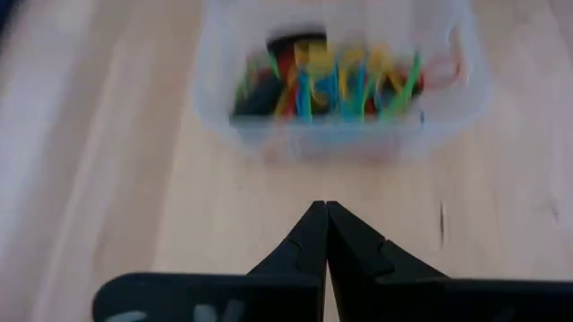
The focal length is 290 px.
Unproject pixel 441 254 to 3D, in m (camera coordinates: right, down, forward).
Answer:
(0.117, 0.069, 0.221)

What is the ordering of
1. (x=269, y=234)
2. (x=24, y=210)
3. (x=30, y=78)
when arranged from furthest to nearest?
(x=30, y=78) > (x=24, y=210) > (x=269, y=234)

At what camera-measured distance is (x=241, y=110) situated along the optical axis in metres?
0.262

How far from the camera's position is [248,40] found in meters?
0.301

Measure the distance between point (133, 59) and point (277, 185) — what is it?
0.684 ft

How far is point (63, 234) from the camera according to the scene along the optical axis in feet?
0.807

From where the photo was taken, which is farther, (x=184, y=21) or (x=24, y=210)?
(x=184, y=21)

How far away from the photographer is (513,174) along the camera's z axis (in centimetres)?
23.7

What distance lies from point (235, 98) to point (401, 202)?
0.573 ft

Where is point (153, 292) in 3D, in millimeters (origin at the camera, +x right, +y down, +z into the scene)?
(-17, 16, 35)

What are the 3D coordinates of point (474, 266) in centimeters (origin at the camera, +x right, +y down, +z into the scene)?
(13.9, 7.7, 21.6)

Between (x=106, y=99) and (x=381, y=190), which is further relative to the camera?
(x=106, y=99)

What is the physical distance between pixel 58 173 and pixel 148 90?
0.366 feet

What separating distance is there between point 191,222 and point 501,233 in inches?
9.76

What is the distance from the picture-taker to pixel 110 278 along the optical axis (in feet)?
0.759

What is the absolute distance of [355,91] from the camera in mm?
248

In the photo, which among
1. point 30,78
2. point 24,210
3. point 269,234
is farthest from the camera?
point 30,78

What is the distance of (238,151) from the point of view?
0.856 feet

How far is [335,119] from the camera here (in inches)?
9.84

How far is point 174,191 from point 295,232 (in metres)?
0.202

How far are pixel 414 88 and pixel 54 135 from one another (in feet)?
1.128

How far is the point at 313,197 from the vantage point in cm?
24.2

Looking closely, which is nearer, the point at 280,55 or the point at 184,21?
the point at 280,55
